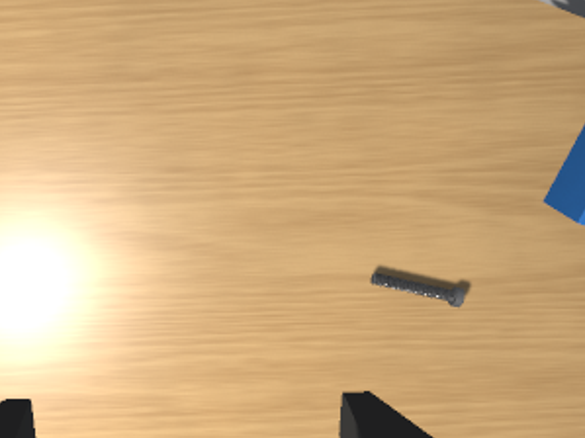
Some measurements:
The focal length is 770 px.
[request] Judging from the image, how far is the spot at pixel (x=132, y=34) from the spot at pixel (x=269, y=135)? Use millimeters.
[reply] 74
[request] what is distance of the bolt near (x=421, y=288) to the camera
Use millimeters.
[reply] 372
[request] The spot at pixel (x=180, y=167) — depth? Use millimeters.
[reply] 352
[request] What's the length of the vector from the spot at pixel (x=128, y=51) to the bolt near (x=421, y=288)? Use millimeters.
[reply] 172
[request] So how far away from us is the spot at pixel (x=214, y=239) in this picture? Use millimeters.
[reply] 363
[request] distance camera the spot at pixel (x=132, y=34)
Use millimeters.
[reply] 334
